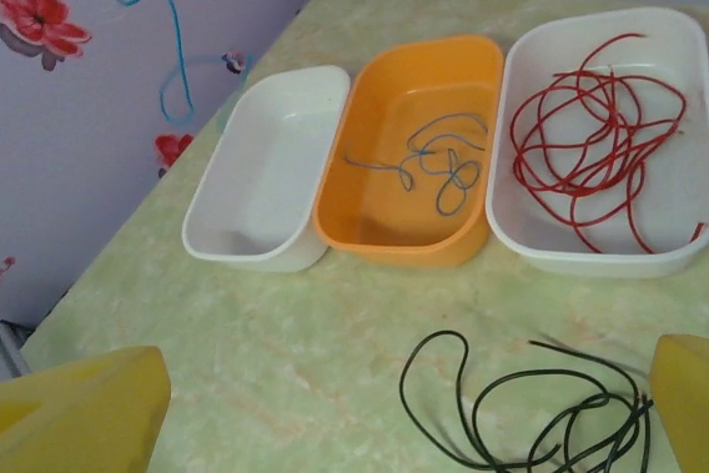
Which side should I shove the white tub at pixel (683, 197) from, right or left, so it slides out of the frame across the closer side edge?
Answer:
left
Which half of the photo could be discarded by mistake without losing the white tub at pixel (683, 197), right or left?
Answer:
left
